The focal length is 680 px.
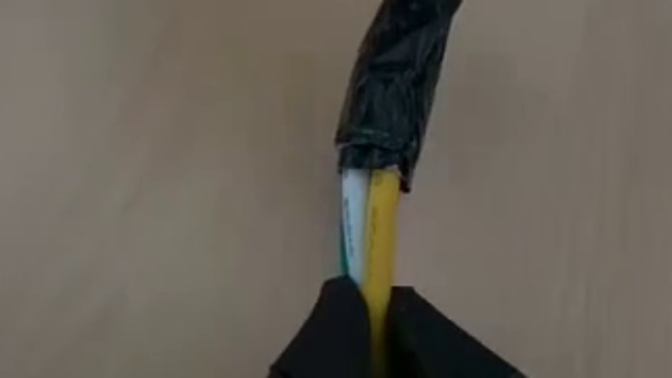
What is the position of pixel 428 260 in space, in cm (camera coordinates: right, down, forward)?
(1.8, 1.4, 13.3)

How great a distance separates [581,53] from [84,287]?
4.57 inches

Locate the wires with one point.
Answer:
(376, 239)

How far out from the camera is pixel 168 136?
142mm

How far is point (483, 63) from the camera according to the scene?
0.150 m

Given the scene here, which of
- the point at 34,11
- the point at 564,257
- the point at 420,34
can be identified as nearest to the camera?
the point at 420,34

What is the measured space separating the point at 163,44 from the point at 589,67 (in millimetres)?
94

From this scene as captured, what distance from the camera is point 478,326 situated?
128mm

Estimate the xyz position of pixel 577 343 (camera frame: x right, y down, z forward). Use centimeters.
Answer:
(4.5, 2.9, 12.7)

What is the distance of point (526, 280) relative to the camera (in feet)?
0.431

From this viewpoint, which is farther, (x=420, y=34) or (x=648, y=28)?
(x=648, y=28)

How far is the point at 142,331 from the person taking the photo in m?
0.127

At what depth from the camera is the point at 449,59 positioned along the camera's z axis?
0.150m

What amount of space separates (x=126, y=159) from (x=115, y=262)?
0.072ft

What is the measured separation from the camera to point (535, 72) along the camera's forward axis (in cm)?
14.9

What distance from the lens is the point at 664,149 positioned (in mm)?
143

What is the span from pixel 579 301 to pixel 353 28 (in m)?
0.075

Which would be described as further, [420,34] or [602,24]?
[602,24]
